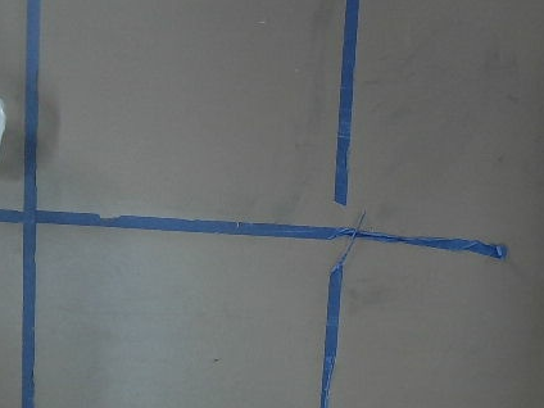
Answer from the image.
The surface at (14, 207) is how far from the camera?
Answer: I'd say 490 mm.
What is the distance between the camera and the surface at (495, 178)?
Answer: I'd say 460 mm.
depth from camera for the surface at (516, 132)
Answer: The surface at (516, 132) sits about 456 mm away.
Camera-to-surface at (395, 90) range?
Answer: The camera is 462 mm from the surface at (395, 90).
depth of the surface at (157, 180)
Answer: Roughly 480 mm.
How far off is the surface at (363, 3) from whoever took this picture?
Answer: Somewhere near 459 mm.
Say how far the surface at (363, 3) is from the surface at (14, 207).
Answer: I get 314 mm.
